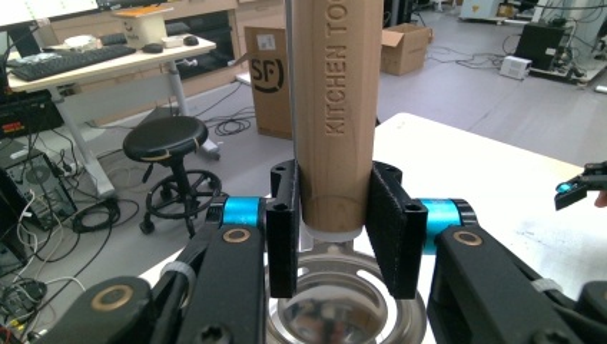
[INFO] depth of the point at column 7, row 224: 124 centimetres
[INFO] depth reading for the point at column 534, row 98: 248 centimetres
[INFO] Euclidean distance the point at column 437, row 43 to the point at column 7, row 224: 426 centimetres
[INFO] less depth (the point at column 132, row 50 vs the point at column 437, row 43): the point at column 132, row 50
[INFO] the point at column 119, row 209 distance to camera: 147 centimetres
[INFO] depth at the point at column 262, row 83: 185 centimetres
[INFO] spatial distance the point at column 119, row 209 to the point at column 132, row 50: 74 centimetres
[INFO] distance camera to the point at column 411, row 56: 294 centimetres
